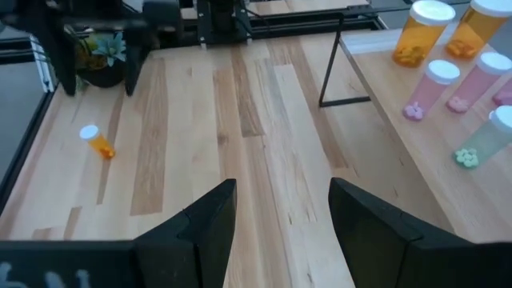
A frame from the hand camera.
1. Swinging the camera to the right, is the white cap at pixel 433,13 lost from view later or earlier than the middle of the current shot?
later
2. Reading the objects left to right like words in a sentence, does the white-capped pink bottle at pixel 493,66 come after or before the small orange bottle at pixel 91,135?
after
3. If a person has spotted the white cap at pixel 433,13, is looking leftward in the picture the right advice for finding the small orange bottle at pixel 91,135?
yes
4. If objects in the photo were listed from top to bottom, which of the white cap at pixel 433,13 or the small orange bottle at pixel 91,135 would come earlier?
the white cap
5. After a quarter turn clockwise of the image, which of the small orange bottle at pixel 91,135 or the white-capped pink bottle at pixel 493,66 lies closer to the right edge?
the white-capped pink bottle
